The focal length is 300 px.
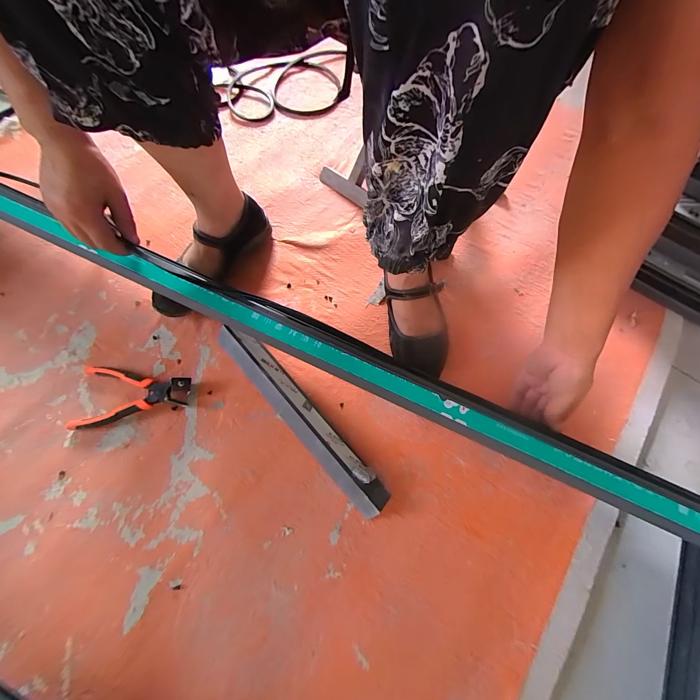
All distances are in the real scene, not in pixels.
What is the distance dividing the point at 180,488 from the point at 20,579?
0.650ft

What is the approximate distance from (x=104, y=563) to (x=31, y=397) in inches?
10.47

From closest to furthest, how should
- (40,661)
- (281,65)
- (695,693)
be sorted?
(695,693) → (40,661) → (281,65)

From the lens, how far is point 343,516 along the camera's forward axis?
413 millimetres

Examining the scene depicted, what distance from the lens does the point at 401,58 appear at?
146mm

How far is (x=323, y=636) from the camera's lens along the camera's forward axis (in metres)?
0.363

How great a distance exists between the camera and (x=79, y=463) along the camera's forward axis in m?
0.420

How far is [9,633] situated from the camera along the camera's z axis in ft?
1.154

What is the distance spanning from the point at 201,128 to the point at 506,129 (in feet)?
0.994

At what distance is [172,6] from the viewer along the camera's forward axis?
20.6 centimetres

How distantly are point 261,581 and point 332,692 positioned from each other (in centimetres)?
13.9

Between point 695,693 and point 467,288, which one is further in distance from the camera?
point 467,288

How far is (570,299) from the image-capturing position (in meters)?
0.329

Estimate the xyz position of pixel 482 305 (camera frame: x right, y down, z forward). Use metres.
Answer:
(0.242, -0.082, 0.543)

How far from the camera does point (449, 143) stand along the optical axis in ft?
0.544

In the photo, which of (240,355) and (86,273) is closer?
(240,355)

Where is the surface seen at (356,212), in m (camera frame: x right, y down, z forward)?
(0.012, -0.278, 0.605)

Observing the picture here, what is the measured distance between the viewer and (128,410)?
430 mm

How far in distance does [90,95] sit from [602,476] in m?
0.640

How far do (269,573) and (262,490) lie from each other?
0.323 ft

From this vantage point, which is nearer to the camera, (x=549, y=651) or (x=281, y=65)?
(x=549, y=651)

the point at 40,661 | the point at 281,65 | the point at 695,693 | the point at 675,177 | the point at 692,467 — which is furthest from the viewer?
the point at 281,65

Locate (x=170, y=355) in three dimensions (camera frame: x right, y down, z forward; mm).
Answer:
(-287, 8, 478)
